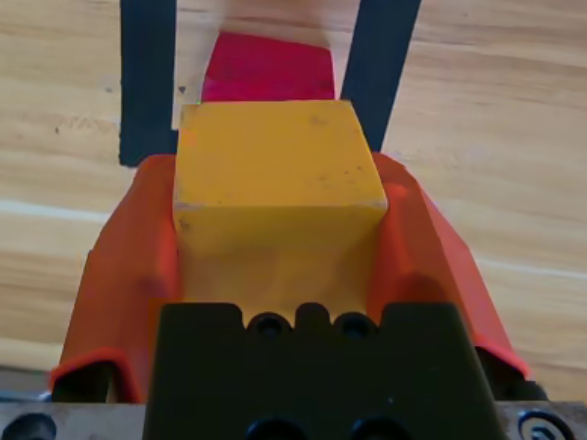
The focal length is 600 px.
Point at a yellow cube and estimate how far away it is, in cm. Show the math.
Position in the image: (280, 200)
Endpoints: (174, 210), (385, 210)
Apparent size = 385 - 174 = 211 px
Actual size ≈ 4.2 cm
Distance = focal length · actual size / apparent size = 600 · 4.2 / 211 = 11.9 cm
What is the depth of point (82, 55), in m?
0.218
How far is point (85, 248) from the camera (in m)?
0.268
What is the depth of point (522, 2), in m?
0.196
